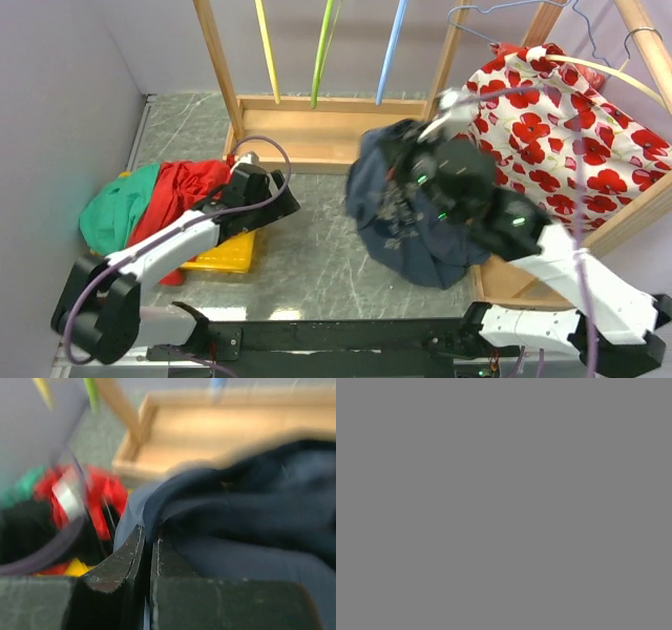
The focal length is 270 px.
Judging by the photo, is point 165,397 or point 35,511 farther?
point 165,397

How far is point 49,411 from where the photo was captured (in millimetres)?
822

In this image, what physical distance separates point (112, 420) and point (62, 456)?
19.8cm

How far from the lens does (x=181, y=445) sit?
0.649 m

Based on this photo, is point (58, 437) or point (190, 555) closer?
point (190, 555)

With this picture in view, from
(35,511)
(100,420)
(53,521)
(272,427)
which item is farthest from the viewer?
(100,420)

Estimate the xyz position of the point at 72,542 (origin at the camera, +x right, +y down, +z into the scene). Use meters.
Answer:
(-0.135, 0.054, 0.378)

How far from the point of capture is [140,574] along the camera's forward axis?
82 mm

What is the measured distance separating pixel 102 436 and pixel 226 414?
0.364m

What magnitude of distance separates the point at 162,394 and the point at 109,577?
683 millimetres

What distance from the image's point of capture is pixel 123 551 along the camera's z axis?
0.101 meters

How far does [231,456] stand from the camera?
1.913ft

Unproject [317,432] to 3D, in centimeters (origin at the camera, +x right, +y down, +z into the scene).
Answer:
(29.6, -14.2, 53.2)

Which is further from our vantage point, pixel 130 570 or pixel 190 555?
pixel 190 555

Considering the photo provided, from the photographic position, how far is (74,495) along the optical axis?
0.399 metres

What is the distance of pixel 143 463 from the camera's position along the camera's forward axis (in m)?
0.672

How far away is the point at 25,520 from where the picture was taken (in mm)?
303

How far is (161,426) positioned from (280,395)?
293 mm

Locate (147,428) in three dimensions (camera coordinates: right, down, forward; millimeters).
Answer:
(-54, -204, 715)

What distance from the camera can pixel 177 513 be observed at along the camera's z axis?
0.134 metres

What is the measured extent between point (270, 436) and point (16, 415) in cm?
67.2

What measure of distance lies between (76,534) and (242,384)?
56.2 cm

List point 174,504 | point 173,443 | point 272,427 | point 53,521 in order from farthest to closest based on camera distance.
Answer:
point 173,443, point 272,427, point 53,521, point 174,504
